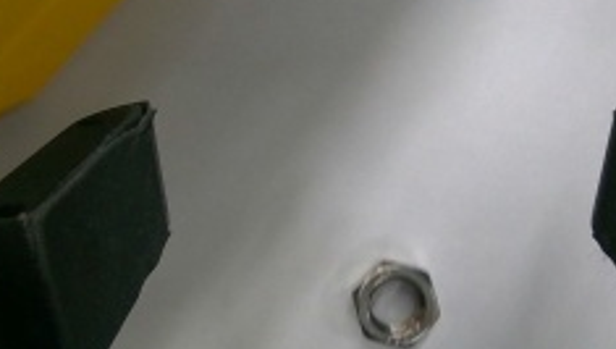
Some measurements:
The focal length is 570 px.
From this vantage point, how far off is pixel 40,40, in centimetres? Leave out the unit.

15.6

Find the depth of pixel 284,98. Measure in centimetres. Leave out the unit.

16.5

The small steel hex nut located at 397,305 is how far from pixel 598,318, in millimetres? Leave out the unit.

57

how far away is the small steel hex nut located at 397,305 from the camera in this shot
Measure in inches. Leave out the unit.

6.1

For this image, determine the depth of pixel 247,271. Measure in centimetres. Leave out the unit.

16.0

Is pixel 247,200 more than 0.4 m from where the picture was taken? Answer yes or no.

no

